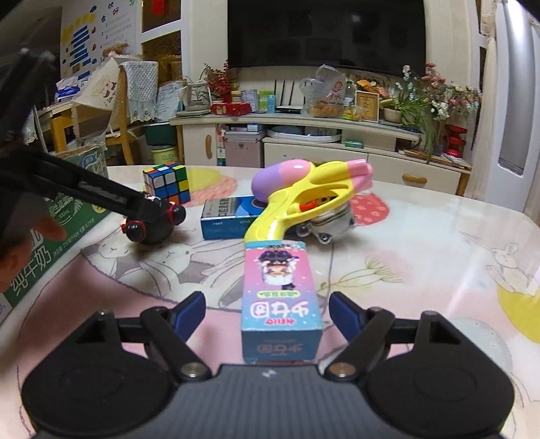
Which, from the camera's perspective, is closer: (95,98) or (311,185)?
(311,185)

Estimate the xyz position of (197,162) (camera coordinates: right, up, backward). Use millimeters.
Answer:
(-424, 418, -1378)

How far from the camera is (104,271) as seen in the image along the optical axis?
0.21 metres

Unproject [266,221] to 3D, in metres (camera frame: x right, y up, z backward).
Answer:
(-0.003, 0.011, -0.211)

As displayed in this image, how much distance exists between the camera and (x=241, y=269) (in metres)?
0.21

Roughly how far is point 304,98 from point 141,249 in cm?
123.3

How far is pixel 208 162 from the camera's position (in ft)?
4.45

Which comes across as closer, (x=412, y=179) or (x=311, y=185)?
(x=311, y=185)

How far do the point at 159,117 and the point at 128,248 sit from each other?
5.037ft

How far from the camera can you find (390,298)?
7.01 inches

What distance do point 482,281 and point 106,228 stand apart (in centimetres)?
43.6

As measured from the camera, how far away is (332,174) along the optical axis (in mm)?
207

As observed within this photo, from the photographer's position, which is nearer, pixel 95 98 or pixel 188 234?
pixel 188 234

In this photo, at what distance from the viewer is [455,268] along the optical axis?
0.20 metres

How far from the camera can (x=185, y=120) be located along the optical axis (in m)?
1.26

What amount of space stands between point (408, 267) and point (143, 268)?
247 millimetres

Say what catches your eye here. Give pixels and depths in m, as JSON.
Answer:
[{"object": "table", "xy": [422, 257], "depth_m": 0.218}, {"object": "doll", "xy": [152, 226], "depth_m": 0.222}]

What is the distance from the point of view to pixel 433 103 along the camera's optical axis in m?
0.92
